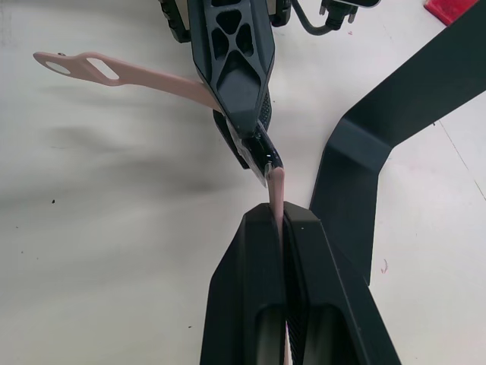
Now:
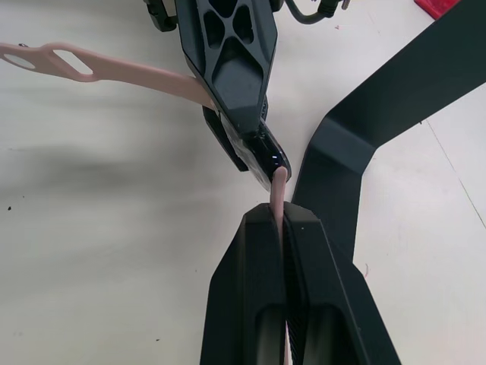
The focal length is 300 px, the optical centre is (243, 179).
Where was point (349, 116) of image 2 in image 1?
[365, 117]
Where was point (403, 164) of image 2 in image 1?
[418, 164]
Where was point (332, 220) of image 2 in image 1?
[351, 216]
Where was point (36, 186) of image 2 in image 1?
[76, 181]
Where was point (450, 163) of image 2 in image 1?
[465, 164]
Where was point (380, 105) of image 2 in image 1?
[395, 105]
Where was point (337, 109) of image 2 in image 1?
[353, 110]
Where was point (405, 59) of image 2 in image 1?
[420, 60]
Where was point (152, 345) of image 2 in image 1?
[184, 331]
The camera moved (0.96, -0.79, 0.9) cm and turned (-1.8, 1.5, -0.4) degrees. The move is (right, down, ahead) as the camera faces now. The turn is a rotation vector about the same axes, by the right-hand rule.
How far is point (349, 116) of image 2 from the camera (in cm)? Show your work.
Same point in image 1: (365, 117)
Lens distortion: small
With the camera's turn undone = (365, 117) rotated by (1.8, -1.5, 0.4) degrees = (357, 109)
Disparity in x = 357 − 349 = 8 px, too small to triangulate
Depth by eye ≈ 22.3 cm
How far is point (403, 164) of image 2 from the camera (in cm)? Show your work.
Same point in image 1: (418, 164)
Lens distortion: small
With the camera's turn undone = (418, 164) rotated by (1.8, -1.5, 0.4) degrees = (408, 156)
Disparity in y = 156 − 164 = -8 px, too small to triangulate
Depth by eye ≈ 26.8 cm
